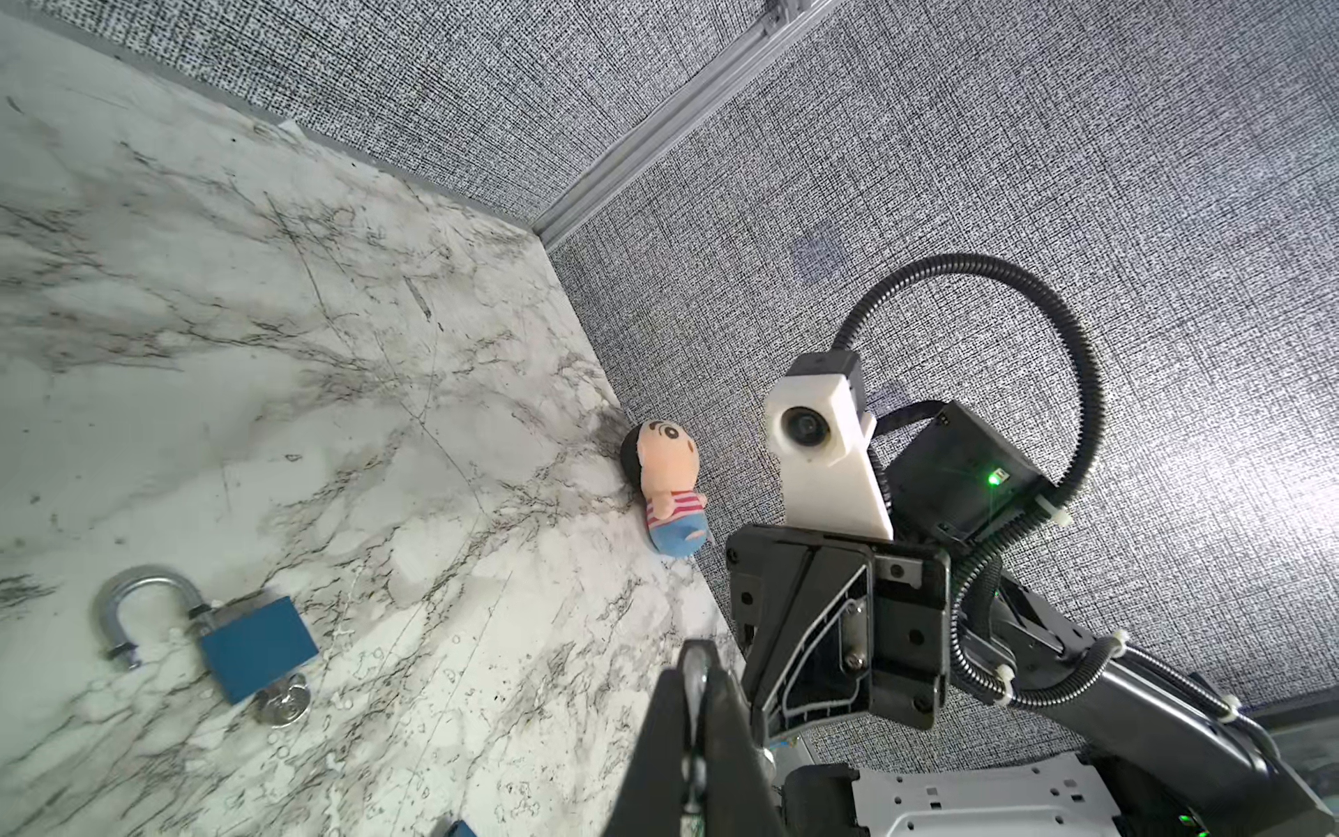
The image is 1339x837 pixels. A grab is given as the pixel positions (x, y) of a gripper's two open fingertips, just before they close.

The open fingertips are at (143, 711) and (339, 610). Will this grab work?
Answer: Yes

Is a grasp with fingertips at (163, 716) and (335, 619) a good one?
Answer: Yes

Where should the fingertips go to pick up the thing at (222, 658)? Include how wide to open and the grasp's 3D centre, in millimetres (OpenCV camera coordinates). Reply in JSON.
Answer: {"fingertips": [[230, 599], [284, 703]], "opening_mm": 57, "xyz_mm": [-221, 106, 239]}

